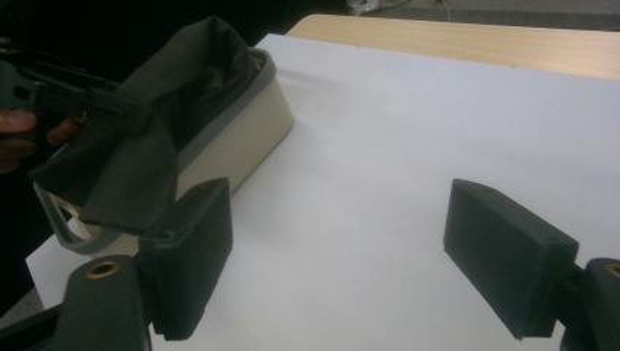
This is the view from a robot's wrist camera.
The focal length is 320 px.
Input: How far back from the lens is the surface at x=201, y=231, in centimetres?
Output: 7.5
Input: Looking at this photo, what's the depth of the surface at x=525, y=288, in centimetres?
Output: 7.0
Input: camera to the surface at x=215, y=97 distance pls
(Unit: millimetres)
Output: 305
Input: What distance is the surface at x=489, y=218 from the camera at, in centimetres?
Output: 8.1
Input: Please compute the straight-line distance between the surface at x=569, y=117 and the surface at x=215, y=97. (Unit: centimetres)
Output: 32.0
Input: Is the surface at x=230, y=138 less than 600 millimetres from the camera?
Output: yes
